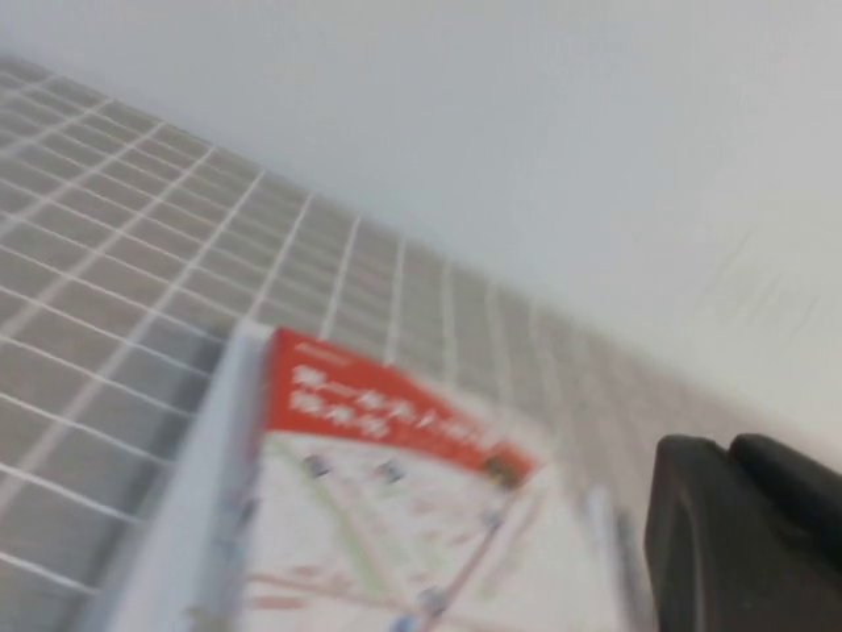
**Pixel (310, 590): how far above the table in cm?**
3 cm

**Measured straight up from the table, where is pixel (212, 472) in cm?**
2 cm

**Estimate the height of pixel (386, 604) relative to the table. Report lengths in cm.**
3 cm

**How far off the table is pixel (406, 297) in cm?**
0 cm

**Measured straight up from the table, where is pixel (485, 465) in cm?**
4 cm

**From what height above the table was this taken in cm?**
23 cm

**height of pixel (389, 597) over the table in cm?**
3 cm

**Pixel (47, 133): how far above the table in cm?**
0 cm

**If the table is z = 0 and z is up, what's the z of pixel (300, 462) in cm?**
3 cm

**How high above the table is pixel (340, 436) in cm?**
4 cm

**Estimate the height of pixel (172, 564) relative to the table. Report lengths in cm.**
2 cm

